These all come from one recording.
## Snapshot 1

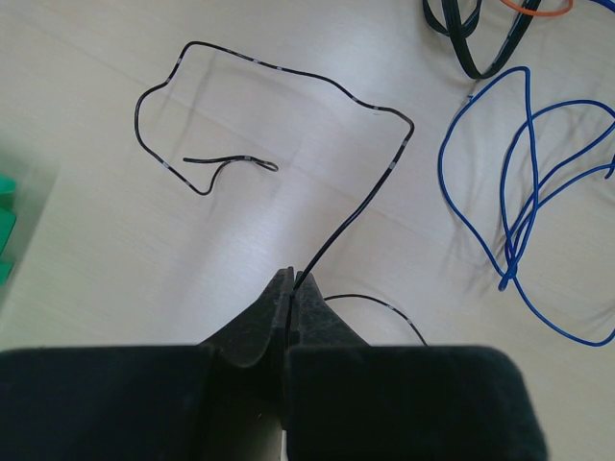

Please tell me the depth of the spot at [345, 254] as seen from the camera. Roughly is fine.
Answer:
206 mm
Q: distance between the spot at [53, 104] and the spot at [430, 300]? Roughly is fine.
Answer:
233 mm
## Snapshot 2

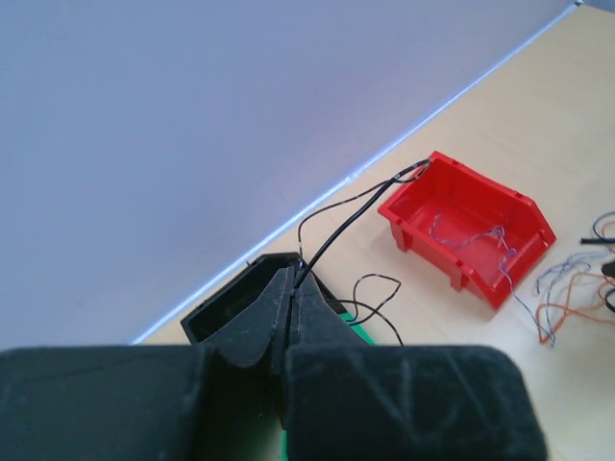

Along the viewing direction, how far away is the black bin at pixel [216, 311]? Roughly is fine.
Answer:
503 mm
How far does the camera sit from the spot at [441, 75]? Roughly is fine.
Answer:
594 mm
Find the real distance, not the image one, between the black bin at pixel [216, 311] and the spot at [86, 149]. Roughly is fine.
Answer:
252 mm
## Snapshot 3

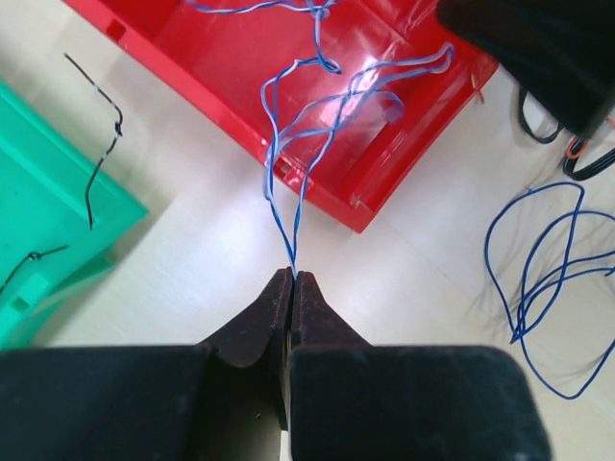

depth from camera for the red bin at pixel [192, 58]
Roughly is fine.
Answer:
226 mm
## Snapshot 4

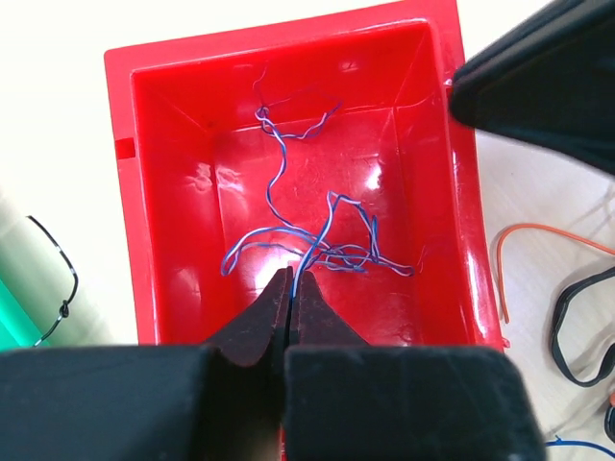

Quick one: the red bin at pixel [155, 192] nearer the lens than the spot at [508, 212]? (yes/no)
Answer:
Yes
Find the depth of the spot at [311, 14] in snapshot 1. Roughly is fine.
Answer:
194 mm
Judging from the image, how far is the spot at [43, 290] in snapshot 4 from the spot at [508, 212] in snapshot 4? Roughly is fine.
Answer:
256 mm
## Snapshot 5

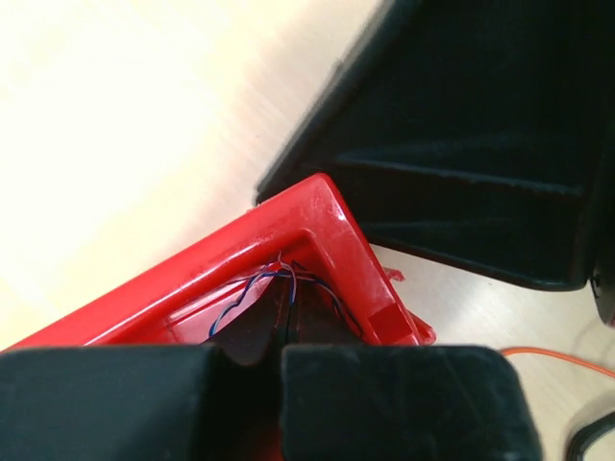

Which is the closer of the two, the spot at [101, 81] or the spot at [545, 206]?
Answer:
The spot at [545, 206]
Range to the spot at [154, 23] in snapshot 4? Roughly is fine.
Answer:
203 mm
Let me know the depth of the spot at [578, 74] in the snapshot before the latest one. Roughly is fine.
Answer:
80 mm
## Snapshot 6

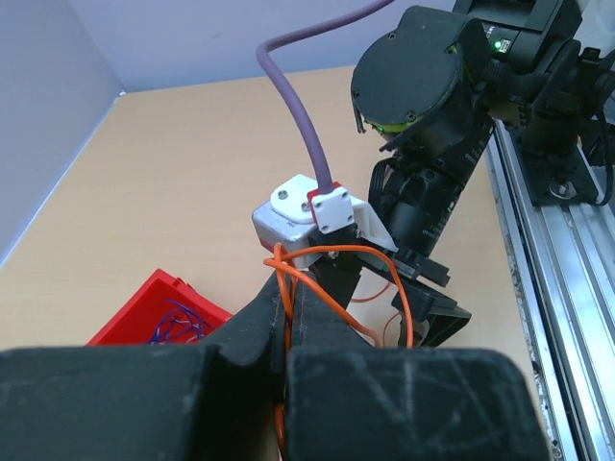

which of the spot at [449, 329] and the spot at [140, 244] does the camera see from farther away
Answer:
The spot at [140, 244]
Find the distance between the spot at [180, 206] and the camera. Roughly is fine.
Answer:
566 mm
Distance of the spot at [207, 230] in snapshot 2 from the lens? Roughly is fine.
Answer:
526 mm
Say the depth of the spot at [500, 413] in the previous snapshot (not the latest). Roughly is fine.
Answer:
30 mm
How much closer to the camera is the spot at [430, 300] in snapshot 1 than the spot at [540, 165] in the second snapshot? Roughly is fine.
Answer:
334 mm
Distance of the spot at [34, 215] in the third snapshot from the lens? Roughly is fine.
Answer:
237 mm
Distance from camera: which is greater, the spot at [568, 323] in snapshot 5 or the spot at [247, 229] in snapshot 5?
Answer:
The spot at [568, 323] in snapshot 5
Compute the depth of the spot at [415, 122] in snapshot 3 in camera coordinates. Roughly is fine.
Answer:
196 mm
